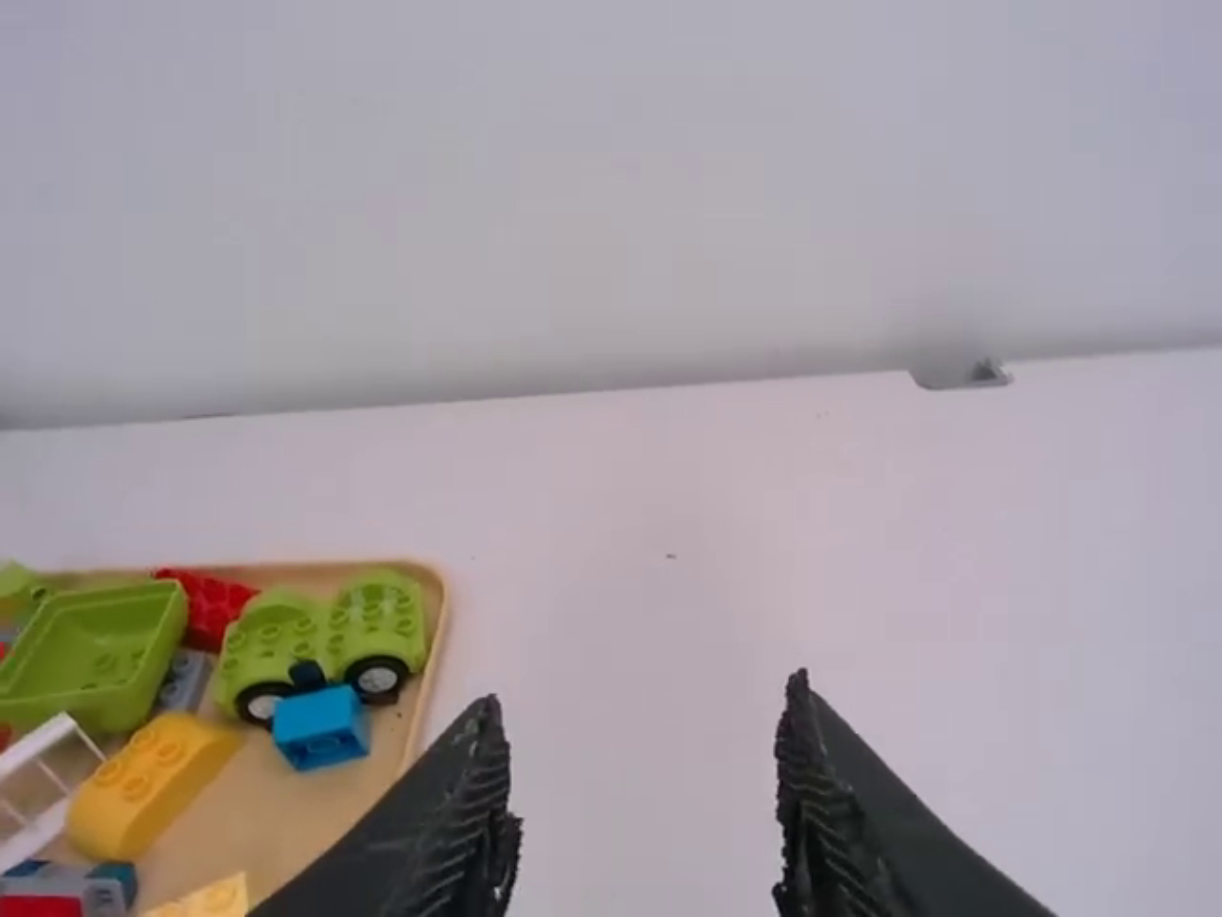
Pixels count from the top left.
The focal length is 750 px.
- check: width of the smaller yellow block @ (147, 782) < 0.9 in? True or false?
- false
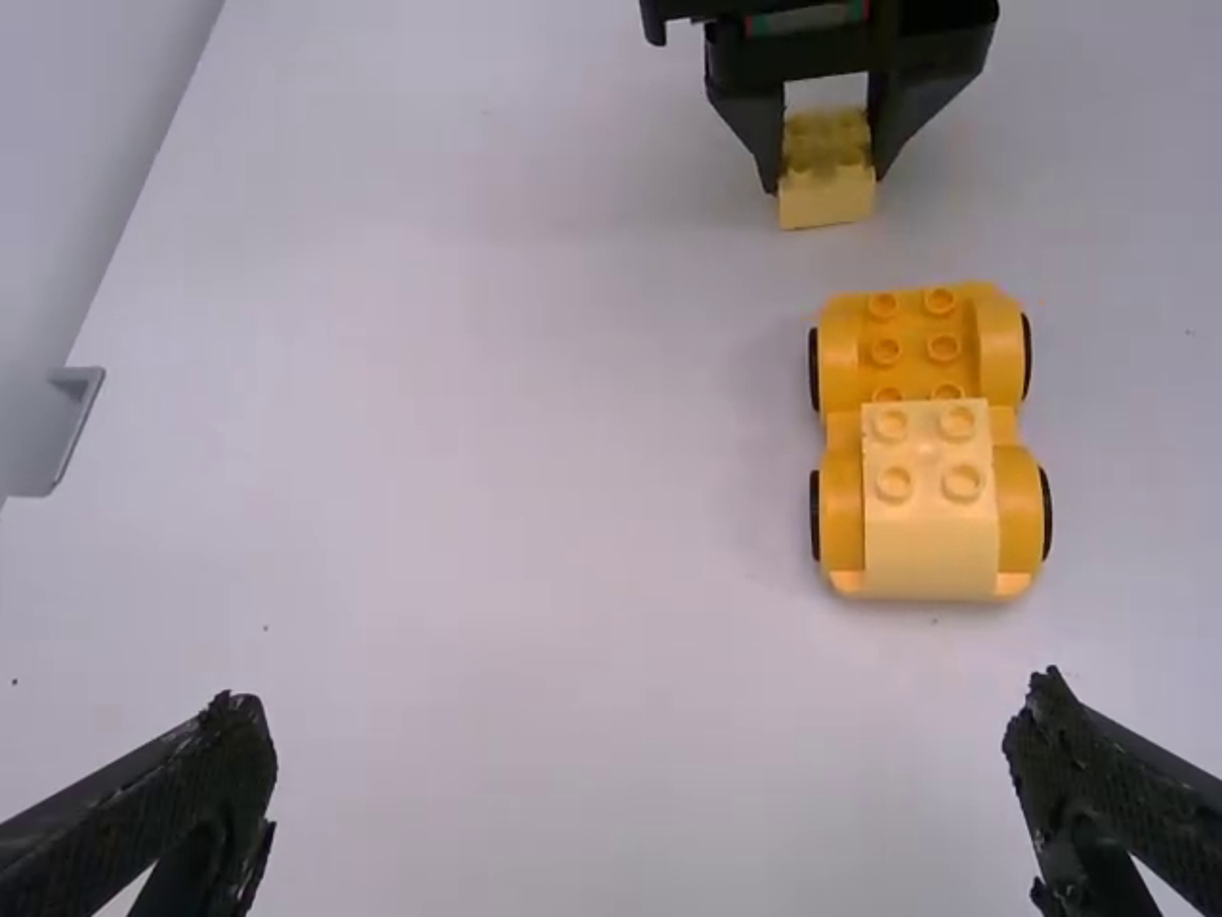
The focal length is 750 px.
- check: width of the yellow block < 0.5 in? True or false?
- false
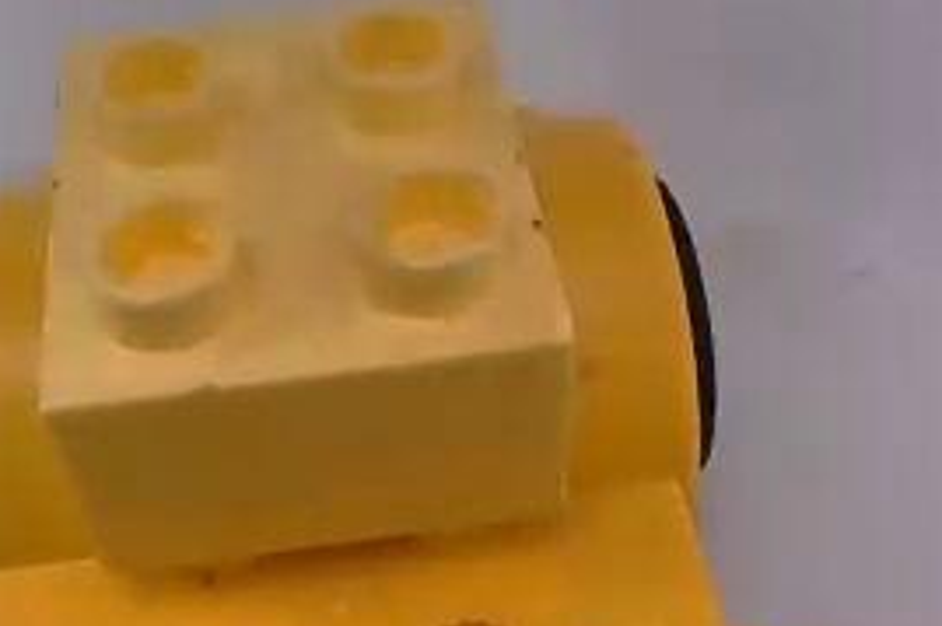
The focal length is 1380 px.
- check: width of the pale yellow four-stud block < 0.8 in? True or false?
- false
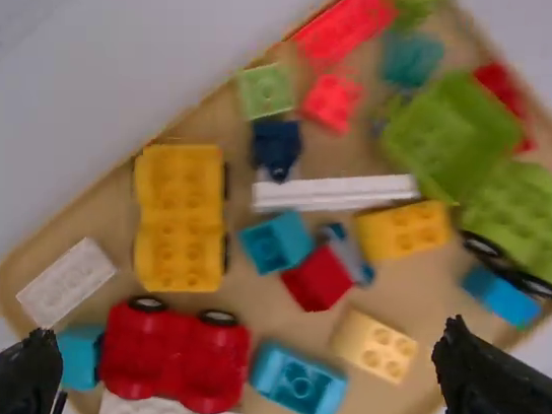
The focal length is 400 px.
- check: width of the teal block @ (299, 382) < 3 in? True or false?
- true
